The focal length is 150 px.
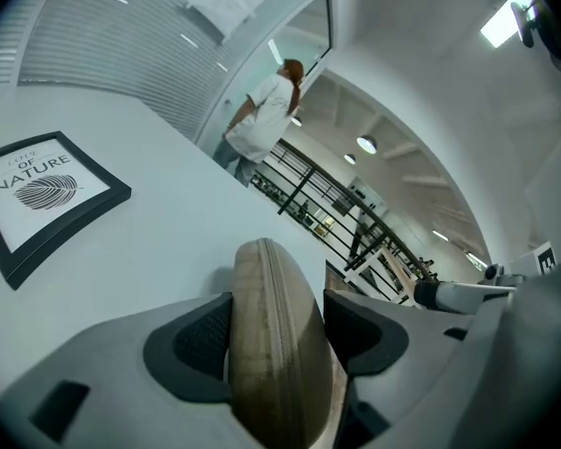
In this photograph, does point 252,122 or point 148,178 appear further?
point 252,122

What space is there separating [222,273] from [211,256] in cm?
2.3

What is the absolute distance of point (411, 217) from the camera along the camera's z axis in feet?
12.770

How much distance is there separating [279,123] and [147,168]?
112.9 cm

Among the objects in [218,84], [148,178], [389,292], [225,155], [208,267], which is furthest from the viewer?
[389,292]

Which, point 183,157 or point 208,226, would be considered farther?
point 183,157

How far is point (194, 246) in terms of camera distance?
150 millimetres

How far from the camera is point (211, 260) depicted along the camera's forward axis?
152 mm

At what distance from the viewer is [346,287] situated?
194.7cm

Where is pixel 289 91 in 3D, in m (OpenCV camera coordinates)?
(0.077, -0.969, 0.881)

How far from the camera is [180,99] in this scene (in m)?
0.598

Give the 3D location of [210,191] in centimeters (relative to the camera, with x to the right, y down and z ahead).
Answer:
(-12.5, -6.0, 25.1)

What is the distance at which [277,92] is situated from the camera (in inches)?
33.09

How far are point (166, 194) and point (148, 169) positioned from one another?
6.5 cm

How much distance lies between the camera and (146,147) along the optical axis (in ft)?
0.685

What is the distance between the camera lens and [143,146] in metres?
0.205

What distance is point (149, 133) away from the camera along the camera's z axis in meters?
0.249

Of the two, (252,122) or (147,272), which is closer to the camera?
(147,272)

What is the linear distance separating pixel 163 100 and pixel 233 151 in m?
0.613

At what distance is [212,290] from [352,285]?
7.926ft

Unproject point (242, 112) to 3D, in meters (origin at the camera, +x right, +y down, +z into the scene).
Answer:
(-0.260, -0.793, 0.893)

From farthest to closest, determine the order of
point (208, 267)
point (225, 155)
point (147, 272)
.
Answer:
point (225, 155) > point (208, 267) > point (147, 272)

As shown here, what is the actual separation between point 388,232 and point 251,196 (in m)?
2.185
